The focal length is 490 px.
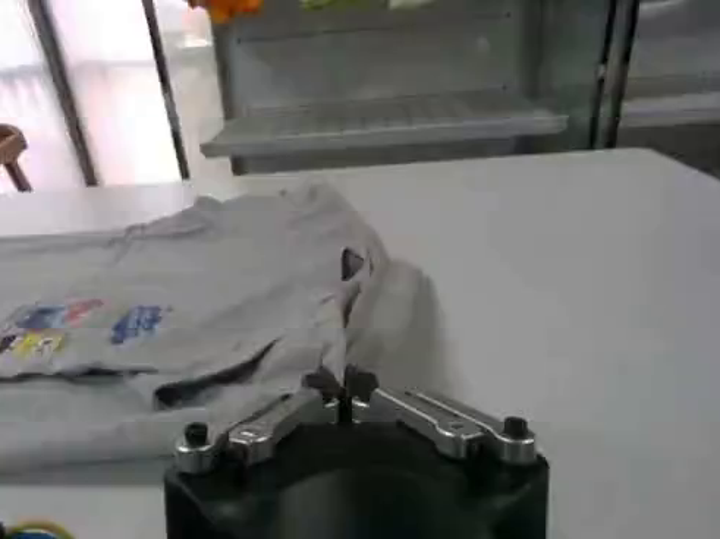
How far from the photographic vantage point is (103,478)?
235 mm

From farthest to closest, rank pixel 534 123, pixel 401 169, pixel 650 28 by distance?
pixel 650 28 > pixel 534 123 > pixel 401 169

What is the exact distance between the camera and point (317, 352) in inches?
11.18

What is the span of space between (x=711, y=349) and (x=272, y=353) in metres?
0.27

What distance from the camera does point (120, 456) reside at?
24.0 cm

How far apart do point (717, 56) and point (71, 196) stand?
1718mm

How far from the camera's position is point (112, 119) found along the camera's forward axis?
1793 millimetres

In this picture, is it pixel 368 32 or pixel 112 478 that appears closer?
pixel 112 478

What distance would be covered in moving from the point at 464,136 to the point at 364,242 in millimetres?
851

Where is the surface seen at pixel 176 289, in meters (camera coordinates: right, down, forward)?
(-0.155, 0.017, 0.399)

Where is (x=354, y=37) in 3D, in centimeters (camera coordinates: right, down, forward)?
(-2.0, -68.7, 144.9)

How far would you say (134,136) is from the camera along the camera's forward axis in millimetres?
1816

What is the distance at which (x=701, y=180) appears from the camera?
22.27 inches

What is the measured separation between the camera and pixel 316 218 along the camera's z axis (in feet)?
1.62

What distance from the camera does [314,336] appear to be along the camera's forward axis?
0.980 ft

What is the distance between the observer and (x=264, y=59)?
147.9cm

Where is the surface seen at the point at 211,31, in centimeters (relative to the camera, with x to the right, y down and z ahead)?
(-44.8, -71.6, 144.2)

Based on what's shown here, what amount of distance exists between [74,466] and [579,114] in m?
1.22

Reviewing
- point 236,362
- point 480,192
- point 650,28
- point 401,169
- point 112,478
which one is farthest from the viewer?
point 650,28

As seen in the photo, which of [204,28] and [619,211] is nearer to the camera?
[619,211]

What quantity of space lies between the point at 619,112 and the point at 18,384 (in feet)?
3.88

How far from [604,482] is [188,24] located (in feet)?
5.06
